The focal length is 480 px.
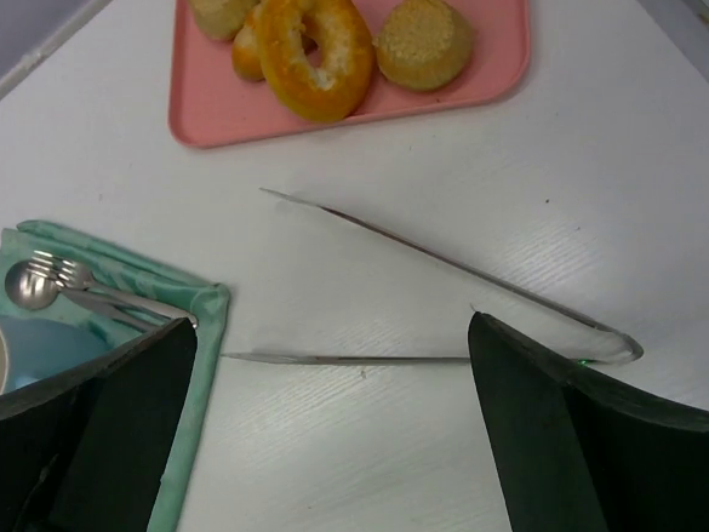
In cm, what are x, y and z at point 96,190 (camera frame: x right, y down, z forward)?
(-25.1, -7.3, 45.9)

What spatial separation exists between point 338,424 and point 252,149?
0.233m

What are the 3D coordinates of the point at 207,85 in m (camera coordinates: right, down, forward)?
(-0.132, -0.163, 0.429)

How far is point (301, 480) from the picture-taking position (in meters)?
0.347

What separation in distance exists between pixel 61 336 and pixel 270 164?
21.7cm

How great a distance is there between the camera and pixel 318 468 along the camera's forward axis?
0.344 meters

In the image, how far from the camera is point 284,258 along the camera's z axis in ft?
1.240

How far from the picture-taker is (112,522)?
9.7 cm

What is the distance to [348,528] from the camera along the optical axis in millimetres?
330

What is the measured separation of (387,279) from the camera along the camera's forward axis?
0.347 m

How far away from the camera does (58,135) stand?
490mm

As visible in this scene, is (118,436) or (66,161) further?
(66,161)

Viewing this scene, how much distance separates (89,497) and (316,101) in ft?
0.976

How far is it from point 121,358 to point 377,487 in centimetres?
26.6

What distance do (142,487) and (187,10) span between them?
46.3 centimetres

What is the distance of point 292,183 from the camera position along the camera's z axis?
1.265 feet

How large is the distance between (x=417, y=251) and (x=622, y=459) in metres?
0.277

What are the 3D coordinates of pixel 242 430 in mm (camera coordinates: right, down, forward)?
(-86, 127, 368)

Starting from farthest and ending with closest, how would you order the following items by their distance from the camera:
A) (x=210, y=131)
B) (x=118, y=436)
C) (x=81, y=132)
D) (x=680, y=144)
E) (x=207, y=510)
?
(x=81, y=132) > (x=210, y=131) > (x=207, y=510) > (x=680, y=144) > (x=118, y=436)

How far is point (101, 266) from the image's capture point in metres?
0.428

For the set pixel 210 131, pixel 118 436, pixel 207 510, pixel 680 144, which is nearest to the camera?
pixel 118 436

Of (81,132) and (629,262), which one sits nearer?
(629,262)

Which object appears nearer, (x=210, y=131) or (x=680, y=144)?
(x=680, y=144)
